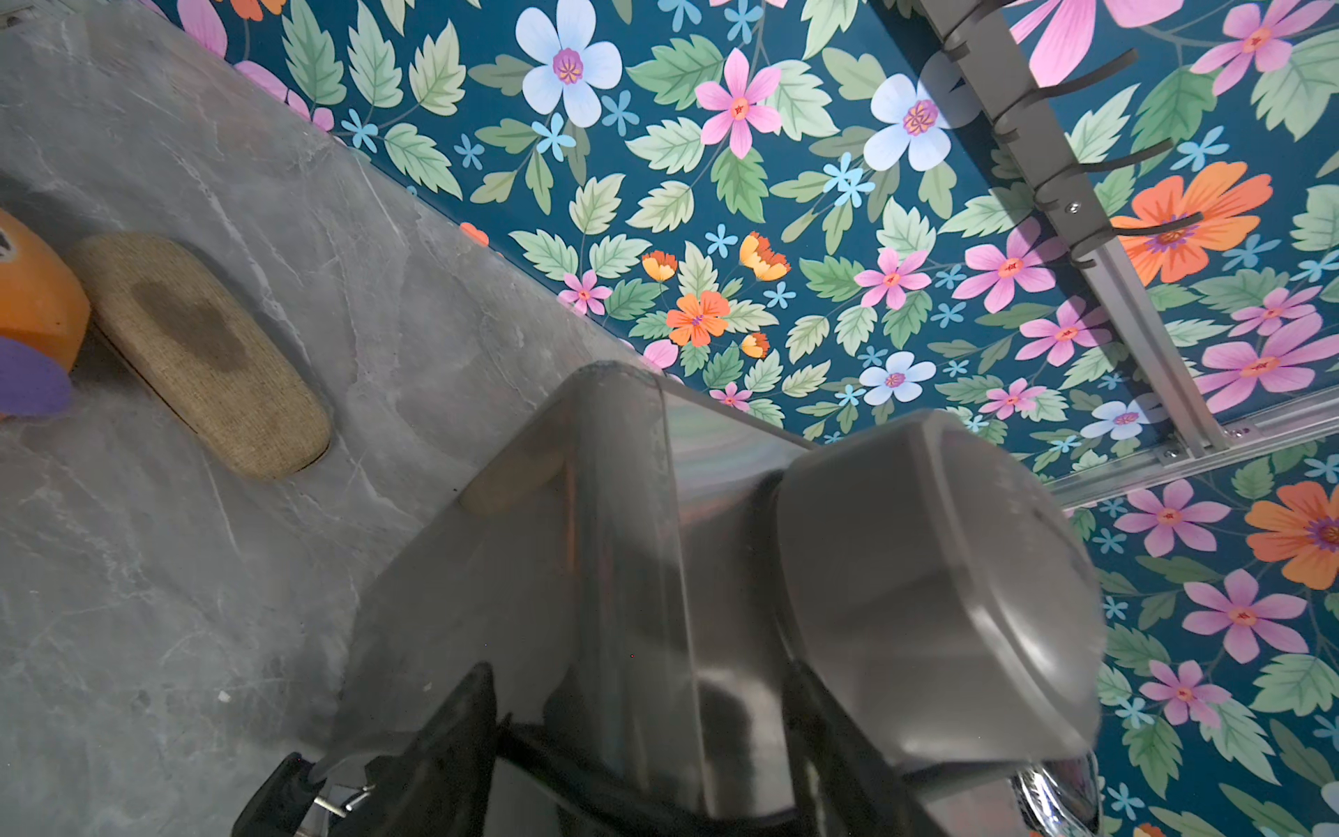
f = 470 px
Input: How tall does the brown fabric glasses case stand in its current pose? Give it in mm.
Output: 39mm
